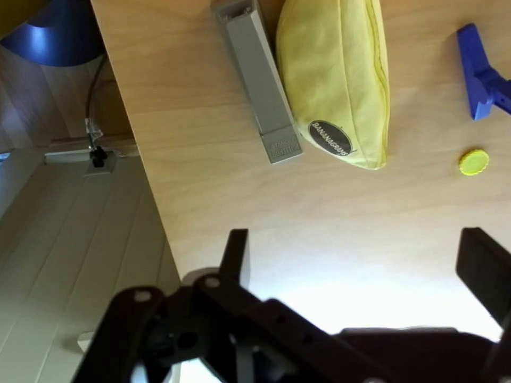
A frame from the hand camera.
Set the gripper width for the small yellow disc seen at (474, 161): how wide is it?
=> 3.4 cm
From where the camera stands, is the small yellow disc seen at (474, 161) or the yellow banana-shaped pouch seen at (339, 64) closer?
=> the yellow banana-shaped pouch
For this image, determine the depth of the blue upright grid rack seen at (475, 64).
=> 34.9 cm
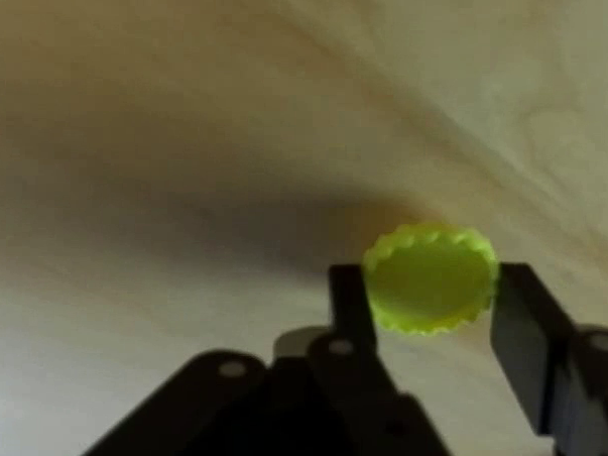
Set the gripper width for the yellow disc seen at (430, 279): how wide is it?
=> 3.0 cm
For this image, determine the depth of the yellow disc seen at (430, 279).
=> 15.9 cm
